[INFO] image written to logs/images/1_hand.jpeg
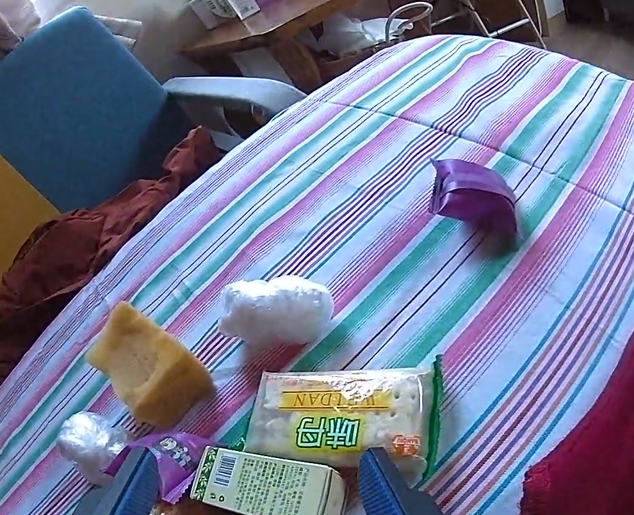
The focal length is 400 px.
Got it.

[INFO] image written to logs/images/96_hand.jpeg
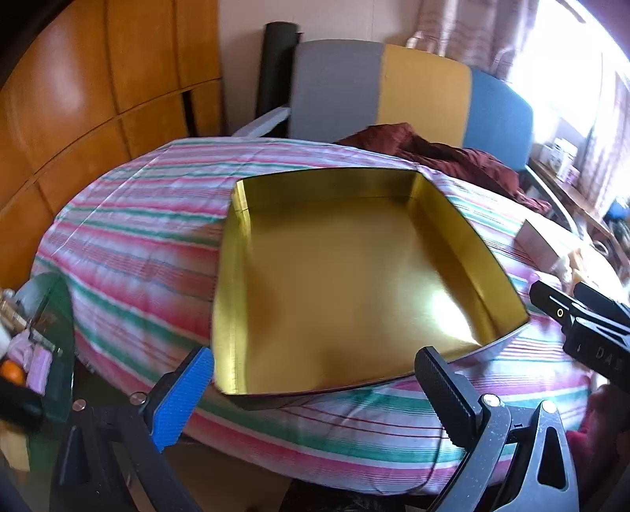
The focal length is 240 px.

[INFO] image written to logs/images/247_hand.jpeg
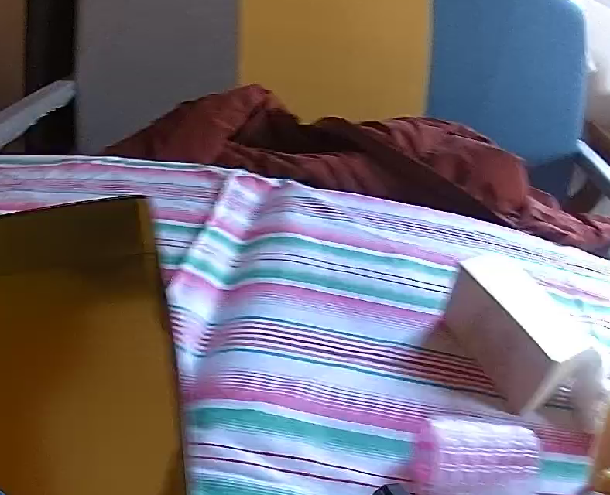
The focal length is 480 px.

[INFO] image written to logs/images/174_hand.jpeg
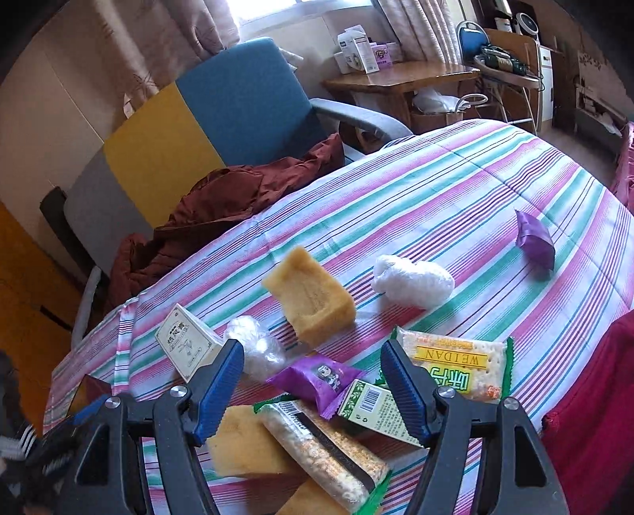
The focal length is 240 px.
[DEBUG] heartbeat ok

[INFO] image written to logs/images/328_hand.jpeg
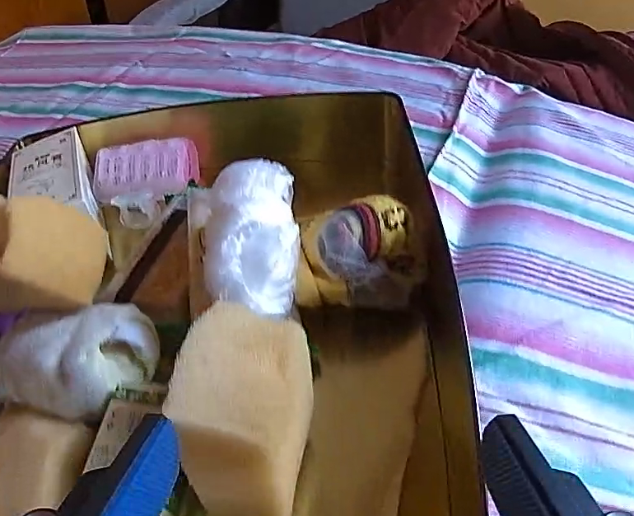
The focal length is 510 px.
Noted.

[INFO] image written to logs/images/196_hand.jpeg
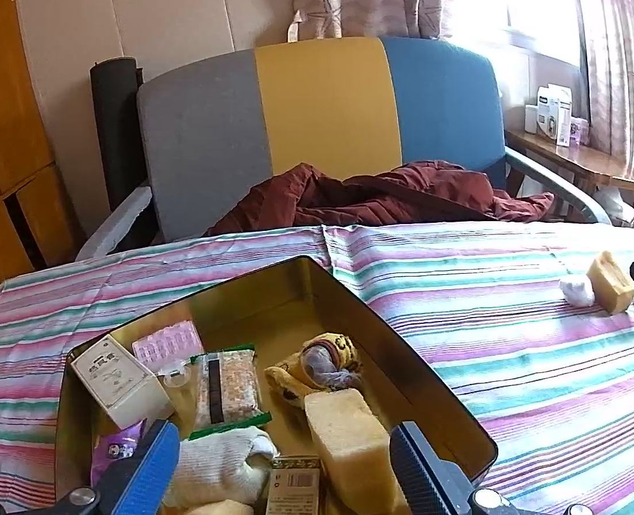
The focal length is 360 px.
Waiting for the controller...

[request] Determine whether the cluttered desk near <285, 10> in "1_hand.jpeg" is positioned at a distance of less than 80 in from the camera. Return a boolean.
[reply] true
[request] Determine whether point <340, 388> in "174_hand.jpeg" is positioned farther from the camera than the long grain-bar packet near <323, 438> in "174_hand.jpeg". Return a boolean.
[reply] true
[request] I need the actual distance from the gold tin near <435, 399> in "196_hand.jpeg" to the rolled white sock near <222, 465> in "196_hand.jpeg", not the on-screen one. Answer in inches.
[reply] 5.9 in
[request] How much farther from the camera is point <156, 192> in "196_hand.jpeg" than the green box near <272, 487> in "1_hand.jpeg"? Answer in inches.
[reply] 33.2 in
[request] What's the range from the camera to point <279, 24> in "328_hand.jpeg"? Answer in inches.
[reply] 39.7 in
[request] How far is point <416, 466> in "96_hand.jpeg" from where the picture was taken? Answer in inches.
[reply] 5.3 in
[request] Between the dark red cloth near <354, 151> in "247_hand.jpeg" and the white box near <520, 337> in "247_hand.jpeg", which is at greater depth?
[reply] the dark red cloth
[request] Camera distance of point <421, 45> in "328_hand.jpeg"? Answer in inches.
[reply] 20.6 in
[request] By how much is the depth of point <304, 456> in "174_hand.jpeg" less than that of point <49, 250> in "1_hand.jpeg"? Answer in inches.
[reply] 13.2 in
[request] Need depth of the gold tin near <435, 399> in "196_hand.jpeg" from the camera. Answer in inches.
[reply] 8.8 in
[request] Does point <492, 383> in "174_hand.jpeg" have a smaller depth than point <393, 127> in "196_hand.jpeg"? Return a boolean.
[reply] true
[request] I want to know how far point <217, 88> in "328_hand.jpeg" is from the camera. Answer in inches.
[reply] 17.2 in
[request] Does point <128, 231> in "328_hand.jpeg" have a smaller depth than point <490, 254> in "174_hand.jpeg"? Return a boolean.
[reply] false
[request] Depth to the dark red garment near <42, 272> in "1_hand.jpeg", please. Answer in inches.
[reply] 17.8 in
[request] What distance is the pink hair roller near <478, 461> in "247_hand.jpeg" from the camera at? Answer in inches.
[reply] 7.9 in
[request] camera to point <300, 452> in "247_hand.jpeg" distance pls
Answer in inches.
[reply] 8.7 in
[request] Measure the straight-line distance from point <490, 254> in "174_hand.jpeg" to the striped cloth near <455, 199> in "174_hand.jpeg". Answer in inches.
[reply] 3.7 in
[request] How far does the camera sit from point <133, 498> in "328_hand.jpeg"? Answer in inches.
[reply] 3.4 in
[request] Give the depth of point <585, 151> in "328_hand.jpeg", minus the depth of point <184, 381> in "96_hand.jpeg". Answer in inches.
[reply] 10.5 in
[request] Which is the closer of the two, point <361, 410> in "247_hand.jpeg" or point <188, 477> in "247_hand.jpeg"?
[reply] point <188, 477> in "247_hand.jpeg"
